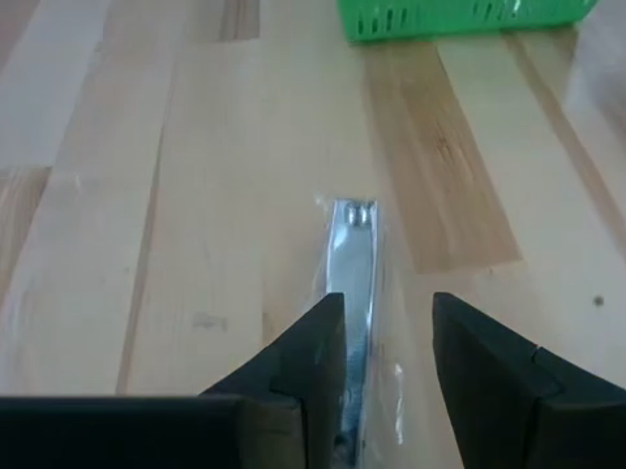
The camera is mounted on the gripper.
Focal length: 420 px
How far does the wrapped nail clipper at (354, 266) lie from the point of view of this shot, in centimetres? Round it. Close to 13 centimetres.
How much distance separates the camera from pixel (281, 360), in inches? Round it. 3 inches.
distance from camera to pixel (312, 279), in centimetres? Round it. Maybe 14 centimetres.
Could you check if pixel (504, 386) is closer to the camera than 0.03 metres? no
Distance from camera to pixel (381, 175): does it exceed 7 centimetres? yes
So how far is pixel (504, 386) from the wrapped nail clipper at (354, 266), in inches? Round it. Around 3 inches.
